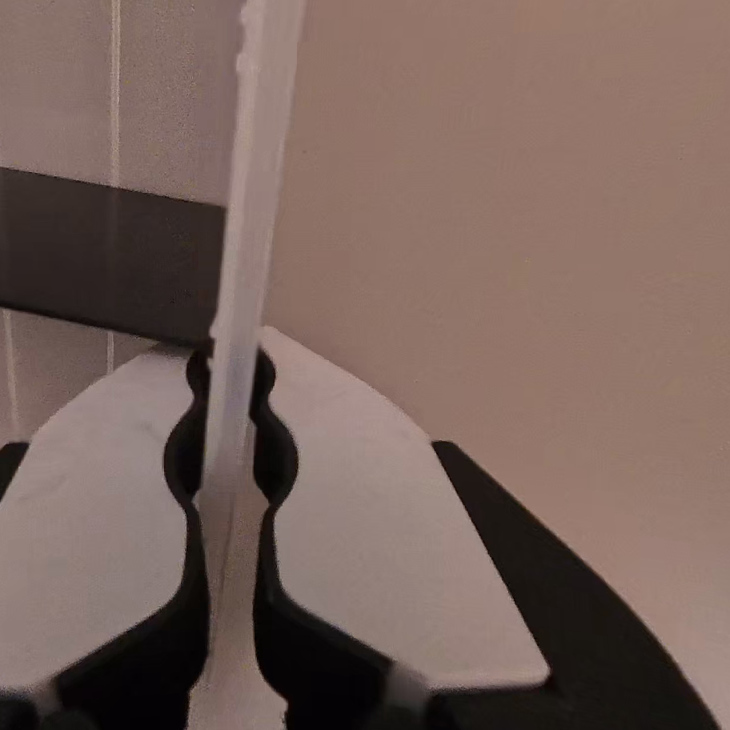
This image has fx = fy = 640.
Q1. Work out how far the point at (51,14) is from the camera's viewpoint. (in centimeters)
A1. 14.6

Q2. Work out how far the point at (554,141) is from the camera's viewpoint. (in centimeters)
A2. 16.5

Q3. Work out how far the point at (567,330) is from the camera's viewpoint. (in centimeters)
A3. 18.9

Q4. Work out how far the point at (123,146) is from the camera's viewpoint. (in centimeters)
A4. 16.2

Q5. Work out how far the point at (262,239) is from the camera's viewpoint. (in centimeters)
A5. 10.3

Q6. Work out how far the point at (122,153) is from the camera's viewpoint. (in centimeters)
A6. 16.3

